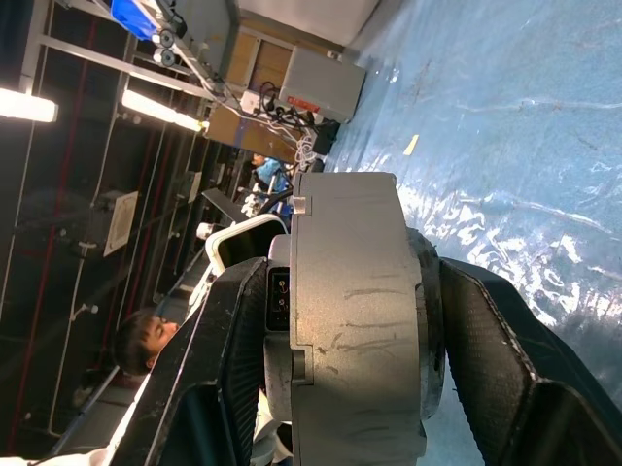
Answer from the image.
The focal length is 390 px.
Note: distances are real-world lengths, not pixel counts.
Going straight from pixel x=579, y=161 to pixel x=305, y=418 covers 0.160 m.
Pixel x=548, y=196 lies at roughly 0.176 m from the camera.
Seen from the camera, pixel x=305, y=418 lies at a depth of 0.077 m.
